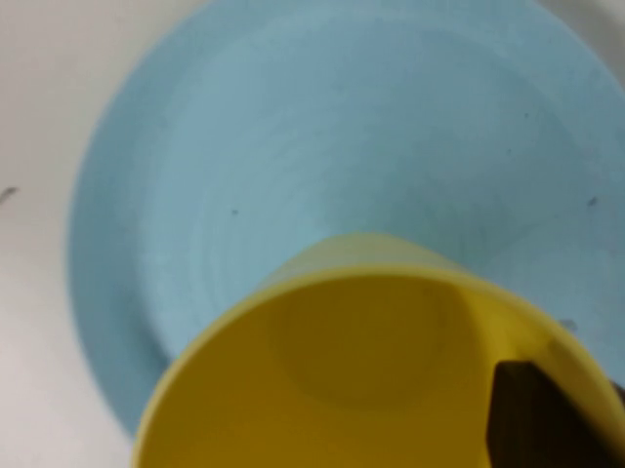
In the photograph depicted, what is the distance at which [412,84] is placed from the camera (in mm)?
194

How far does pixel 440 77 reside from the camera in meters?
0.192

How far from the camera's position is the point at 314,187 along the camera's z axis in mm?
202

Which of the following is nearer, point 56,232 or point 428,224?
point 428,224

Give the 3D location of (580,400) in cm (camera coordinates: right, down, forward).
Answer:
(4.6, 2.7, 9.9)

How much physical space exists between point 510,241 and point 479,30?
0.225 feet

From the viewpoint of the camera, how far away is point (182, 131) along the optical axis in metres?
0.205

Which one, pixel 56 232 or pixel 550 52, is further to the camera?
pixel 56 232

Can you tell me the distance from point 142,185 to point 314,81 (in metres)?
0.071

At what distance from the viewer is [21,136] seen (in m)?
0.224

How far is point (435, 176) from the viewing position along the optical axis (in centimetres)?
19.8

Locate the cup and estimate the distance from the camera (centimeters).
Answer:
[342, 381], 20.7 centimeters

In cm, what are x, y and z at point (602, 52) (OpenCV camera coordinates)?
(9.2, -5.9, 18.5)

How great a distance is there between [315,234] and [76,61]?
0.108 meters

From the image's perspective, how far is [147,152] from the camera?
20.8cm

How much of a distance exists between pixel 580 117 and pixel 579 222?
0.110 ft

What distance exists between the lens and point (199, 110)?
0.666 feet

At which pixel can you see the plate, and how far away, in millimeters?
[294, 128], 200 millimeters
